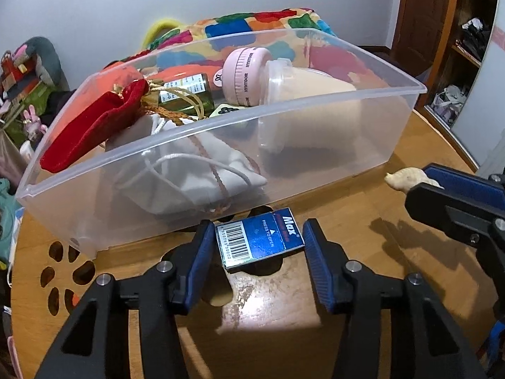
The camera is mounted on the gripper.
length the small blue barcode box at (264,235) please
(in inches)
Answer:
About 1.8 inches
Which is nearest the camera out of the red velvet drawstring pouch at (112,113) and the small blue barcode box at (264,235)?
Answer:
The red velvet drawstring pouch
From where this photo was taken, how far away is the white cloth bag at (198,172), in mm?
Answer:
About 92 millimetres
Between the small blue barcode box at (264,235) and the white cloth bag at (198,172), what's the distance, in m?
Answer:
About 0.053 metres
